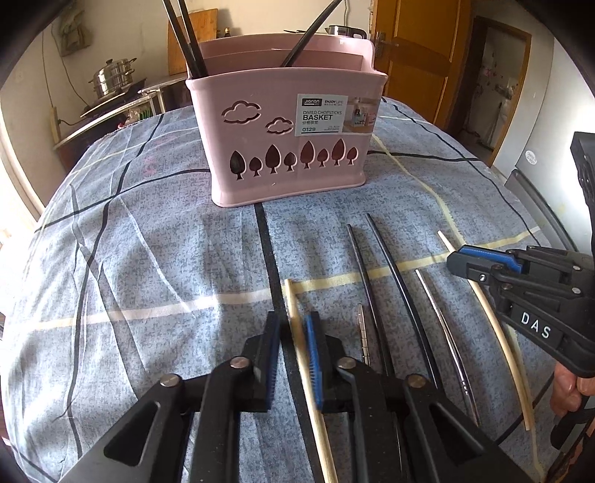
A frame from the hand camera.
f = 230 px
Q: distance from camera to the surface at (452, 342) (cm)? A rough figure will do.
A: 12 centimetres
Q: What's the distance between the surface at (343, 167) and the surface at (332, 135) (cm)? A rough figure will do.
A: 4 centimetres
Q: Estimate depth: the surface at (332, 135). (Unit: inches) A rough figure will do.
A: 6 inches
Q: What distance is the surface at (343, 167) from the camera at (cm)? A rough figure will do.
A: 19 centimetres
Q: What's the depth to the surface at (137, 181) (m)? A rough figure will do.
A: 0.21 metres
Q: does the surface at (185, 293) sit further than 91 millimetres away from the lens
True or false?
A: true
